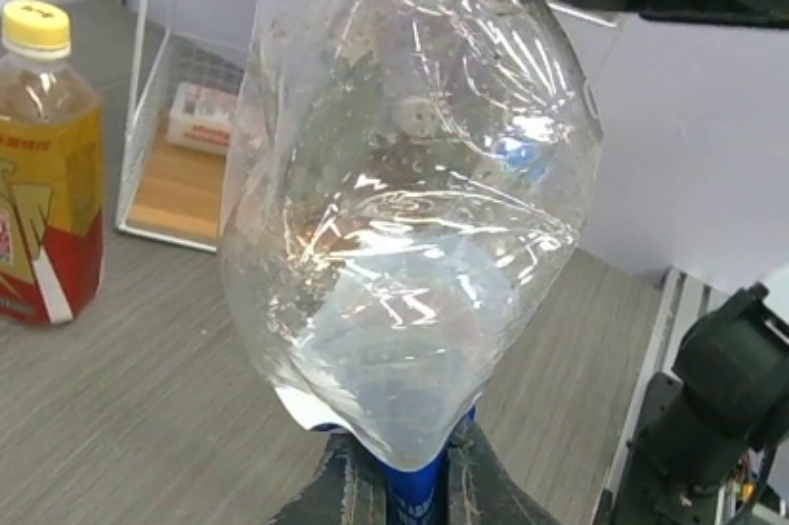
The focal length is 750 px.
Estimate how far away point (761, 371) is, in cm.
45.4
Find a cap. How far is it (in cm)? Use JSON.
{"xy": [33, 25], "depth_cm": 36.2}
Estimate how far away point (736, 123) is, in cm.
71.1
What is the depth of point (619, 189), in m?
0.781
